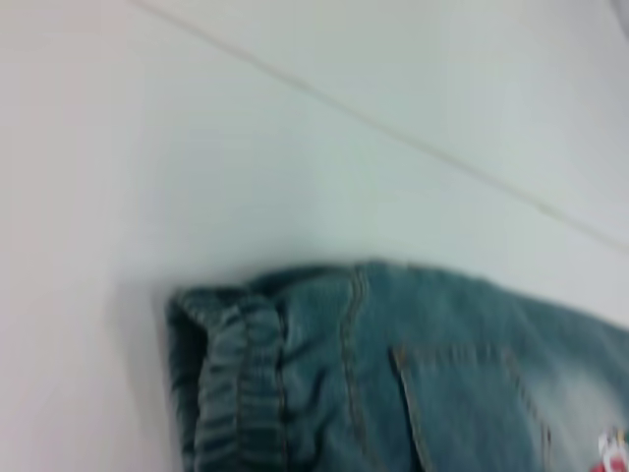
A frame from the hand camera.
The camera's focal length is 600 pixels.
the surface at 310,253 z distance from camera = 331 millimeters
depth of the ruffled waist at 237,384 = 245 millimeters
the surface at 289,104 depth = 374 millimeters
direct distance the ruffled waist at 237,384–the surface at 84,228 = 92 millimeters
